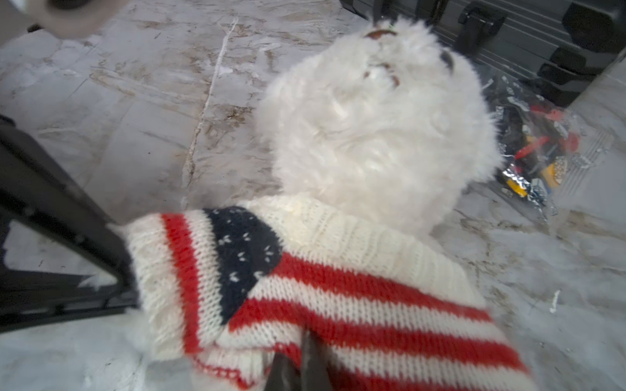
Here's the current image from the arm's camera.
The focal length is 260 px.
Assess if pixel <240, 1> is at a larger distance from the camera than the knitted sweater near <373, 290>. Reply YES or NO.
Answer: YES
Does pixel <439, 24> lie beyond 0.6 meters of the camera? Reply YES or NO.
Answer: NO
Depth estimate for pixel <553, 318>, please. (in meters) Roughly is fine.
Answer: 0.17 meters
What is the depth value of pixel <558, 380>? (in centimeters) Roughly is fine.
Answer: 16 centimeters
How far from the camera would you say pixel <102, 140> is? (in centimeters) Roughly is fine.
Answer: 24 centimeters
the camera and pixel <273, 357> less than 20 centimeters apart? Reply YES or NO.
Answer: YES
